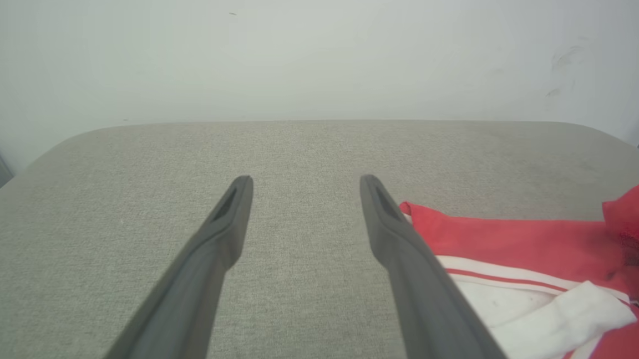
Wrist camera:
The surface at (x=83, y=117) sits 607 mm from the camera.
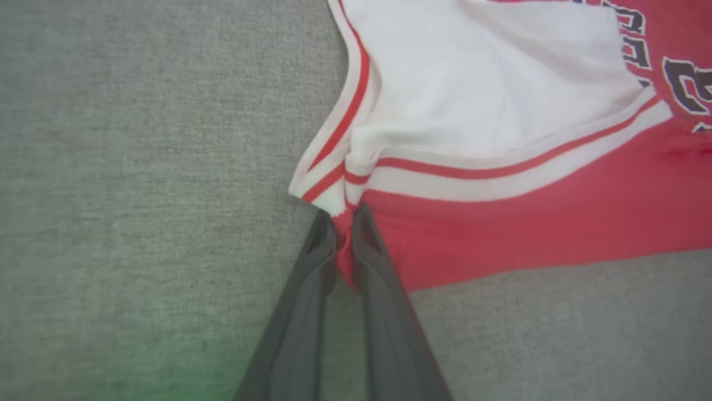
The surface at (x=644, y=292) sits 126 mm from the camera.
